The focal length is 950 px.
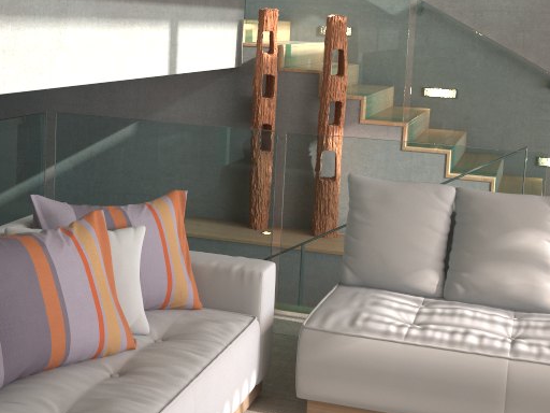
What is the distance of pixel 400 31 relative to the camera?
22.6 feet

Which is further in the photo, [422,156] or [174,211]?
[422,156]

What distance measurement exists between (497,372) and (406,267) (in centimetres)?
79

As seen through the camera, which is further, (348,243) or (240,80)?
(240,80)

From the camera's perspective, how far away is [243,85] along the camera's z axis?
23.6 feet

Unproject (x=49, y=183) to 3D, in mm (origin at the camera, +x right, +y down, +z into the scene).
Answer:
(-1866, -191, 7801)

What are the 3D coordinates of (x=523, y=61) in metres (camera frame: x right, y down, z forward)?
(1.75, -1.02, 6.70)

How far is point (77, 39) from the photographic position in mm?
4600

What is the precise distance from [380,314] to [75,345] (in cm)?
135

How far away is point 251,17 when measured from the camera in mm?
7174

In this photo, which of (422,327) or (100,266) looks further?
(422,327)

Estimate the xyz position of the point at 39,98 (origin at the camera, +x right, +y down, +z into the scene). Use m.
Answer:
(-1.94, -0.89, 7.70)

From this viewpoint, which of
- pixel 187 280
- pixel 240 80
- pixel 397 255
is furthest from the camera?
pixel 240 80

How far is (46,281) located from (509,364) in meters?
1.69

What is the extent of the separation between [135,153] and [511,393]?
2.60m

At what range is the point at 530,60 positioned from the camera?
7951 millimetres

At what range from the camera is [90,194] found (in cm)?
544

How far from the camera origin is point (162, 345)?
3.40 meters

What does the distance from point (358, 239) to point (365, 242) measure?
38 mm

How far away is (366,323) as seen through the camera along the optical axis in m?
3.78

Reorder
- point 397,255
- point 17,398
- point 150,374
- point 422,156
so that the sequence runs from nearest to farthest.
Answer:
1. point 17,398
2. point 150,374
3. point 397,255
4. point 422,156

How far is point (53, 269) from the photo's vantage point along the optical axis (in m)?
3.07

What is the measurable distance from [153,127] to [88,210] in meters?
1.70
